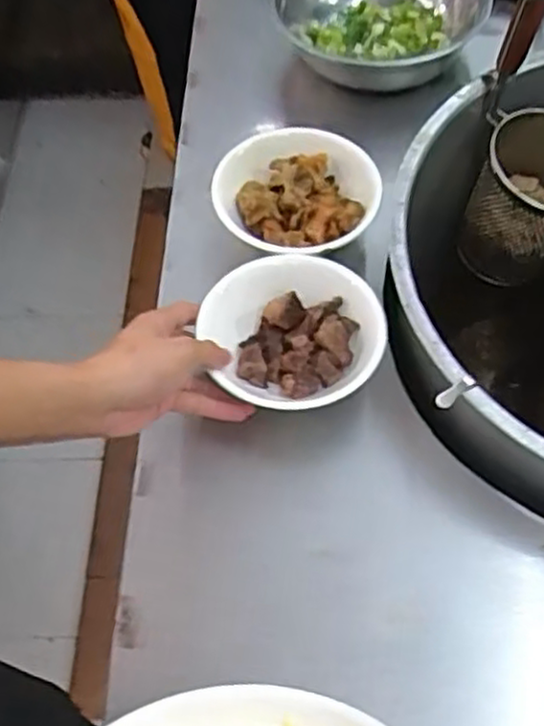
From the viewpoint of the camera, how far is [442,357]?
0.51 metres

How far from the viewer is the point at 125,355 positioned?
49.6 centimetres

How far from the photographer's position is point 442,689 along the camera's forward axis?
1.476 ft

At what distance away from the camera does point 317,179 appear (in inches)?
26.19

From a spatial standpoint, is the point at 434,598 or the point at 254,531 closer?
the point at 434,598

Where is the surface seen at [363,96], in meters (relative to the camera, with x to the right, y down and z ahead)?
(0.097, -0.272, 0.781)

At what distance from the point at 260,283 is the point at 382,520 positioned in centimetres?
21.9

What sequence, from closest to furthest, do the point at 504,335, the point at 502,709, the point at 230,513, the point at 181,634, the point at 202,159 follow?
1. the point at 502,709
2. the point at 181,634
3. the point at 230,513
4. the point at 202,159
5. the point at 504,335

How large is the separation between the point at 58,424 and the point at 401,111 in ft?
1.63

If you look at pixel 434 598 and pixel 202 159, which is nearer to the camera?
pixel 434 598

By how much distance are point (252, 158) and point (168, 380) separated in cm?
28.0

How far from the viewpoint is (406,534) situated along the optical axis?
51.5cm

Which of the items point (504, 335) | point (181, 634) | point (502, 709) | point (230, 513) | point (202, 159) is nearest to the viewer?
point (502, 709)

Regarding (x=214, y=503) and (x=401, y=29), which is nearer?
(x=214, y=503)

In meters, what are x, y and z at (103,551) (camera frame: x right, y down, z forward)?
(-0.343, 0.391, 1.522)

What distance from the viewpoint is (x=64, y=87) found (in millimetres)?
2284

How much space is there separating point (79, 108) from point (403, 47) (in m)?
1.64

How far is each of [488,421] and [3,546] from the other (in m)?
1.31

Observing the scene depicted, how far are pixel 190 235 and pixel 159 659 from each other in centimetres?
43.6

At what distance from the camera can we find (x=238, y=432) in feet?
1.95

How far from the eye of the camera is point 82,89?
227.6 centimetres

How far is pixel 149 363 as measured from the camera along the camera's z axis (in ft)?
1.62

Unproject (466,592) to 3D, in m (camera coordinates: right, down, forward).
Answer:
(0.134, 0.158, 0.478)
